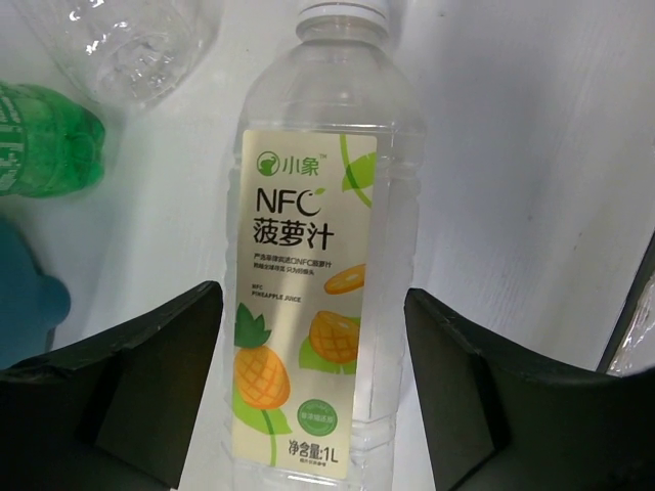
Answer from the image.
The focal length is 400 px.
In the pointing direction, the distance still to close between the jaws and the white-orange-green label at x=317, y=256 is 13 millimetres.
